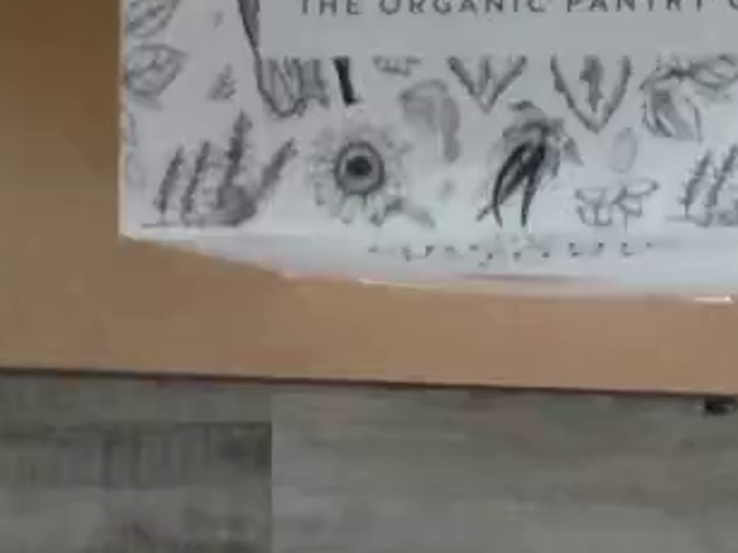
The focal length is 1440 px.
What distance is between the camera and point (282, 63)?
203 millimetres

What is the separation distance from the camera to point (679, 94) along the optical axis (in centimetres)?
19.6

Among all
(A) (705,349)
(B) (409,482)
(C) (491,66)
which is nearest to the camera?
(C) (491,66)

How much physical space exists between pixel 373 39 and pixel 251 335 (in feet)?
0.643

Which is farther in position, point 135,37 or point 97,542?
point 97,542

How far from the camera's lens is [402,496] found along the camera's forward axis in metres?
0.455

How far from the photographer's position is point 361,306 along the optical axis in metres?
0.385

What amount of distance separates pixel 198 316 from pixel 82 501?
0.345ft

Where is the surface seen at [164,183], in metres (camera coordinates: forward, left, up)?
(0.206, 0.029, 0.013)

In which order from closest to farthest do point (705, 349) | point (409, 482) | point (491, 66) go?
point (491, 66) → point (705, 349) → point (409, 482)

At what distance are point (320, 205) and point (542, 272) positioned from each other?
64mm

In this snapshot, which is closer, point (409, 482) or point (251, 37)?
point (251, 37)

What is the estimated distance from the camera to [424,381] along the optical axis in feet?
1.266

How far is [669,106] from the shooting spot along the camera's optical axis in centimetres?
19.7

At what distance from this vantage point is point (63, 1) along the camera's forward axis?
395 mm

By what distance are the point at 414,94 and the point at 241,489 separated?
0.278m

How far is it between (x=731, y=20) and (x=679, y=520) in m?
0.281

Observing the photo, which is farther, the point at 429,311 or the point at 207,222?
the point at 429,311

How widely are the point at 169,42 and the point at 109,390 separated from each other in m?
0.273

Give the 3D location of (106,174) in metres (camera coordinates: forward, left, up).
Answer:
(0.392, 0.071, 0.028)

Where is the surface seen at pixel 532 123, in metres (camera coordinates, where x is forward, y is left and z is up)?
(0.199, -0.022, 0.021)

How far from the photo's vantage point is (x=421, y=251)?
226 millimetres

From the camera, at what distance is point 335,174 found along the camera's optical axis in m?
0.204
